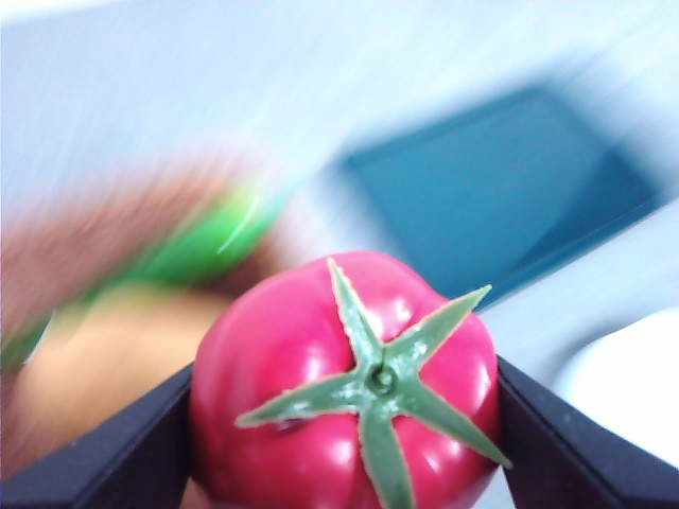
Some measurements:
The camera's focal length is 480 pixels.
lens-to-surface at column 349, row 16 distance (cm) ... 46.3
lens-to-surface at column 578, row 417 distance (cm) ... 9.0
lens-to-surface at column 527, row 89 distance (cm) ... 44.0
lens-to-surface at column 578, row 285 distance (cm) ... 34.5
estimated depth of the surface at column 619, row 175 (cm) ... 39.8
lens-to-surface at column 123, row 94 distance (cm) ... 38.9
the surface at column 470, row 224 distance from lens (cm) ... 35.7
